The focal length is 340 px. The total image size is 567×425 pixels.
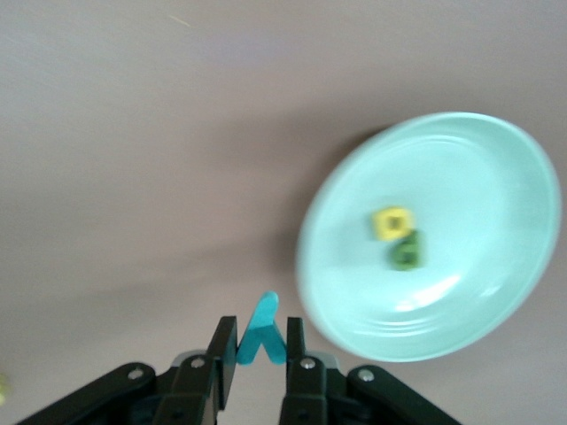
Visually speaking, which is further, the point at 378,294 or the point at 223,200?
the point at 378,294

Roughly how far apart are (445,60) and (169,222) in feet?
0.716

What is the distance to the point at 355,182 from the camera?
0.240 metres

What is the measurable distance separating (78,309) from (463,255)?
0.303 meters

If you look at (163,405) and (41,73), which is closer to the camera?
(163,405)

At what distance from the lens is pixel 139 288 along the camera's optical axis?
251mm

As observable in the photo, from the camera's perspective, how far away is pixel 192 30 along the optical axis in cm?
20.1

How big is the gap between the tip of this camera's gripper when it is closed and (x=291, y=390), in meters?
0.064

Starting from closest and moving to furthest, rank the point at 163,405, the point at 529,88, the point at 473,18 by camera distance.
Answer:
the point at 163,405 → the point at 473,18 → the point at 529,88

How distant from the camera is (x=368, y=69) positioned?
0.735 feet

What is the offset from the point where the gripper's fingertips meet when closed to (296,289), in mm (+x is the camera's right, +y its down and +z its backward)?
(19, 0, -109)

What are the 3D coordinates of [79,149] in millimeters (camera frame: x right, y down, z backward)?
(-129, -41, -213)

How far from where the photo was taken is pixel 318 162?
24.0cm

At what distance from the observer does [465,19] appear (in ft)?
0.732

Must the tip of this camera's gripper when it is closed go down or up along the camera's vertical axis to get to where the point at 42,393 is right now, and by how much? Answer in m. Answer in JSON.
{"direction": "down", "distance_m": 0.082}

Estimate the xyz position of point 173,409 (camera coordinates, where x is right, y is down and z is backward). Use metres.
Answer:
(-0.030, 0.051, -0.089)

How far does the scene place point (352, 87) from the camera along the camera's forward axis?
0.226 meters

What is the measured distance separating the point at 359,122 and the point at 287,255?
10.9 cm

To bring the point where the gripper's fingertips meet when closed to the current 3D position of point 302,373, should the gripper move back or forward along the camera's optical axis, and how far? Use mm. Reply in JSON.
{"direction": "back", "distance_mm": 52}

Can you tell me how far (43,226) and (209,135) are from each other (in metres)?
0.125

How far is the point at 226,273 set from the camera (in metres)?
0.258

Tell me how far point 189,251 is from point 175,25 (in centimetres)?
14.6

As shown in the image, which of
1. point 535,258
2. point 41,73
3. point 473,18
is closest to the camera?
point 41,73

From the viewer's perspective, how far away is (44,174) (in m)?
0.214

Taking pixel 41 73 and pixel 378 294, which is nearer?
pixel 41 73

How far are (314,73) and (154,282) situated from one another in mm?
184

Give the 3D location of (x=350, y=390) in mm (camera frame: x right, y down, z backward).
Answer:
(20, 56, -108)
